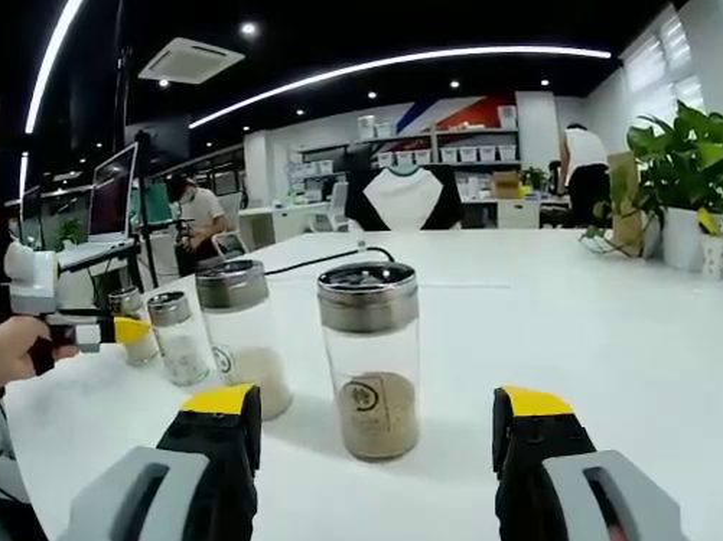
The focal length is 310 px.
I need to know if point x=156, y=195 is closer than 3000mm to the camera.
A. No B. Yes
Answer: B
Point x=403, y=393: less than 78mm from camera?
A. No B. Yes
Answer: A
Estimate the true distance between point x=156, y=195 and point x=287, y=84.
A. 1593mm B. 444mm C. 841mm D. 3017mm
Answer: D
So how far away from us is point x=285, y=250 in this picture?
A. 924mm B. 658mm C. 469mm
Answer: A
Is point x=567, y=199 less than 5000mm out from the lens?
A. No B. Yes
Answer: B
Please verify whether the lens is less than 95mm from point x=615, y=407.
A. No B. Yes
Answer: A
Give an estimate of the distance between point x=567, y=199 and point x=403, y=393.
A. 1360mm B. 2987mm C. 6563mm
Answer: B
